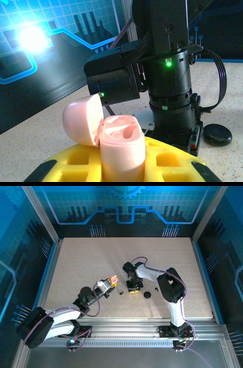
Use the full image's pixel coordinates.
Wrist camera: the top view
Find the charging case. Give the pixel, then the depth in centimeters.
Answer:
(122, 153), 5.7 centimeters

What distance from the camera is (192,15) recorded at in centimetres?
13.7

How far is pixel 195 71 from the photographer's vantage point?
1.863 ft

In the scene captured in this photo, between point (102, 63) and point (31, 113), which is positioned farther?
point (31, 113)

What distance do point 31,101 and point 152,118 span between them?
490 millimetres

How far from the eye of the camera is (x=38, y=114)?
545 millimetres

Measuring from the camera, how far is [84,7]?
2.093 feet

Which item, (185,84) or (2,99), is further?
(2,99)

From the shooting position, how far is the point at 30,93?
535 mm

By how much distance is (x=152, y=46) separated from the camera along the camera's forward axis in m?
0.144

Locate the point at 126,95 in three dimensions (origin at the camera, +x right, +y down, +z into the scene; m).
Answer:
(0.006, 0.006, 0.179)

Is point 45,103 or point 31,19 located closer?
point 31,19

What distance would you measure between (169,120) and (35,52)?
1.747 ft

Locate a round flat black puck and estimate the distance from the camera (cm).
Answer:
(217, 134), 27.4 cm

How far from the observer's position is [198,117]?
21.4cm

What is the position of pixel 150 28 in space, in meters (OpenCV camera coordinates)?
(0.026, -0.057, 0.134)

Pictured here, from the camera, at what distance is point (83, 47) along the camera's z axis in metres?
0.662

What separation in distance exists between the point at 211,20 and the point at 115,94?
0.623 m

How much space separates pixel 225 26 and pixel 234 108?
390 millimetres
